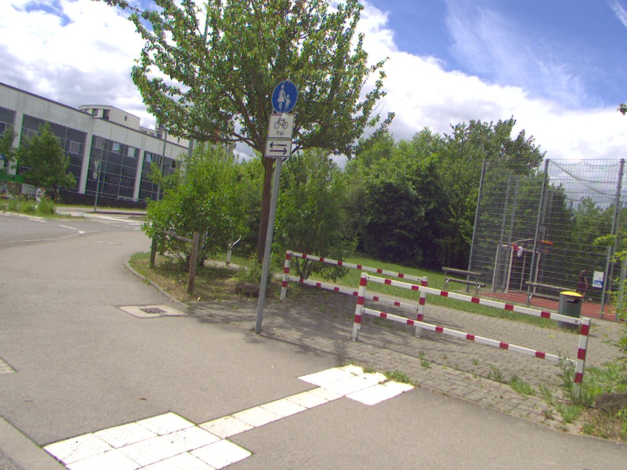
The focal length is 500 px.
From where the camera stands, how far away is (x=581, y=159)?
16290 millimetres

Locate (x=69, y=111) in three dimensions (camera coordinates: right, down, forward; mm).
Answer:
(-24998, -12286, 54661)

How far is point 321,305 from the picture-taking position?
934cm

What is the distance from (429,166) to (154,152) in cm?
4731

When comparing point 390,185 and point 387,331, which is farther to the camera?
point 390,185

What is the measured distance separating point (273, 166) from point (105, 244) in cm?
754

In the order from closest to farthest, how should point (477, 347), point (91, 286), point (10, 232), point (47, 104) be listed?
point (477, 347)
point (91, 286)
point (10, 232)
point (47, 104)

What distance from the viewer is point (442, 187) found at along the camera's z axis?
28.4 m

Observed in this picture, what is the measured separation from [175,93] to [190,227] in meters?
3.03

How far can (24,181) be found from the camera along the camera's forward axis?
4477cm

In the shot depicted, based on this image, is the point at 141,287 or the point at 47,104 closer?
the point at 141,287

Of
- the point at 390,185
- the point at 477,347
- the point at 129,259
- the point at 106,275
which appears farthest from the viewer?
the point at 390,185

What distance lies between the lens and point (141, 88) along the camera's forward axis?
33.7 feet

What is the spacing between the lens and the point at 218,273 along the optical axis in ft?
36.8

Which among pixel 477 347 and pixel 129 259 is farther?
pixel 129 259

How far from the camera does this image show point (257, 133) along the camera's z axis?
32.6 ft

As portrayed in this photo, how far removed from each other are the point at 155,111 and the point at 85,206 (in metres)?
36.3

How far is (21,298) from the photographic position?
6.98 m

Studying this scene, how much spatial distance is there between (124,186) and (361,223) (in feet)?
134

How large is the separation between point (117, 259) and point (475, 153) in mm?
23600

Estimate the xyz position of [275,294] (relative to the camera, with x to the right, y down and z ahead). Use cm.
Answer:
(-69, 110, 960)

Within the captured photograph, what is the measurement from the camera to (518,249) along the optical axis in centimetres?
2142

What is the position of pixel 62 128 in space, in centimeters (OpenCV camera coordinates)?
(-2556, -1050, 5440)
